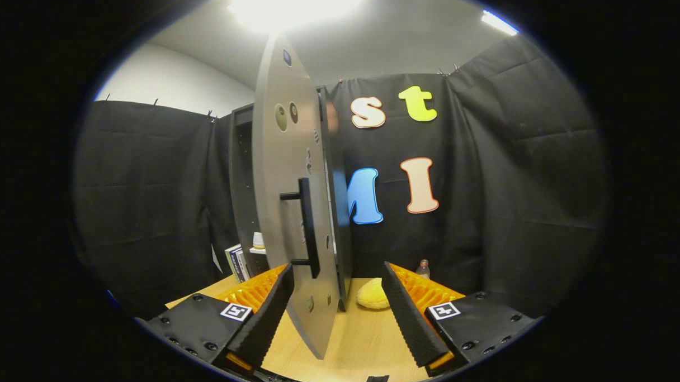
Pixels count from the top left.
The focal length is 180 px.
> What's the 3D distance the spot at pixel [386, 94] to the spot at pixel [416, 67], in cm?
43.7 cm
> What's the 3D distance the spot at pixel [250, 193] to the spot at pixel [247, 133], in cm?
31.1 cm
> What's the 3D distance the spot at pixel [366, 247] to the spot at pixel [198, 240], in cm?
108.7 cm
